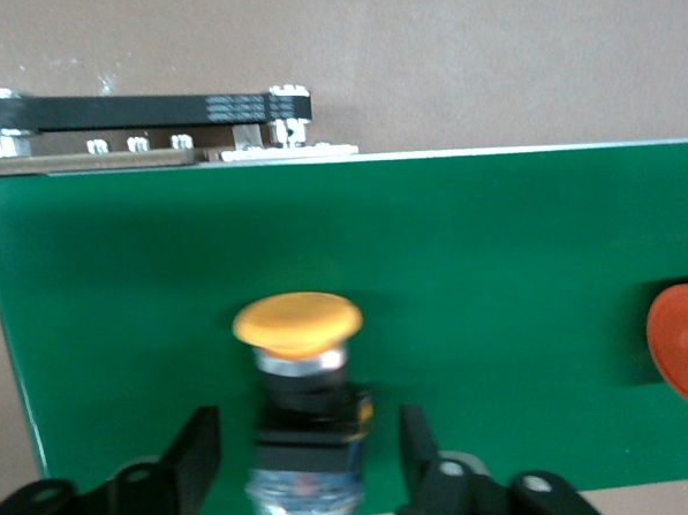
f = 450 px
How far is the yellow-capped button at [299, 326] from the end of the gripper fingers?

4.3 centimeters

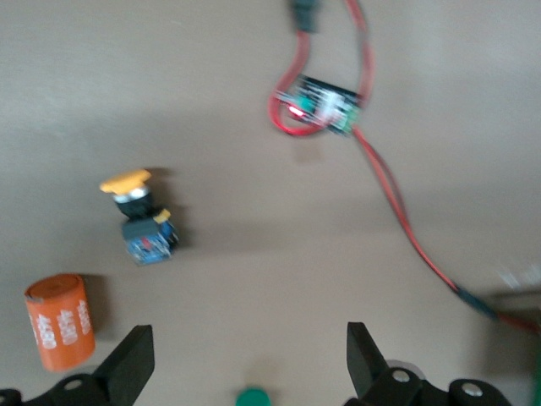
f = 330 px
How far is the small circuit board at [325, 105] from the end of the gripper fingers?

18.0 centimeters

